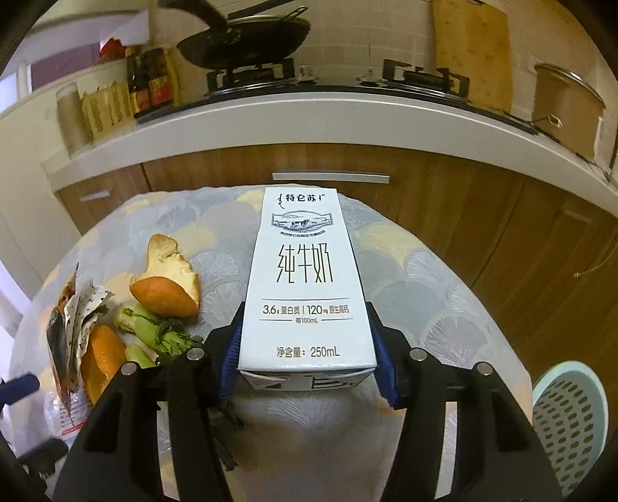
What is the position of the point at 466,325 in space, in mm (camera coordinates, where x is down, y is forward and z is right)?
(56, 145, 119)

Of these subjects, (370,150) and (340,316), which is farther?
(370,150)

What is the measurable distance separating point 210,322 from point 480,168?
349mm

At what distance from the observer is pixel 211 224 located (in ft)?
0.775

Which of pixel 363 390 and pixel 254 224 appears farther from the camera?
pixel 254 224

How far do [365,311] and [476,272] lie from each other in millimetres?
403

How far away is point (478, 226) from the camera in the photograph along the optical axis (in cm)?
30.3

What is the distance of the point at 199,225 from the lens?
236mm

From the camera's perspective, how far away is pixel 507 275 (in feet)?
1.199

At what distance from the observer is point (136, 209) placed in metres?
0.269

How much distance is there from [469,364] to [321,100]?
27.1cm

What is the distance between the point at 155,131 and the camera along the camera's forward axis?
0.245 m

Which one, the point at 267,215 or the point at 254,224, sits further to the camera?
the point at 254,224

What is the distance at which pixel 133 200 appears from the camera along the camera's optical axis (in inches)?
11.33

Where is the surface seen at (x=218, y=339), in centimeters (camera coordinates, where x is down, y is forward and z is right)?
(3.5, 8.5, -3.5)

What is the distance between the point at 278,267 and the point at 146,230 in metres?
0.217

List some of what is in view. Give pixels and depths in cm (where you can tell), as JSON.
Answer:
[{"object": "white rectangular milk carton", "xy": [307, 286], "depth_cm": 10.9}, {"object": "round counter", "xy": [417, 294], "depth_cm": 16.8}, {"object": "pale blue perforated plastic basket", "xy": [568, 425]}]

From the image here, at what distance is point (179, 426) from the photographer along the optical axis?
0.043 m
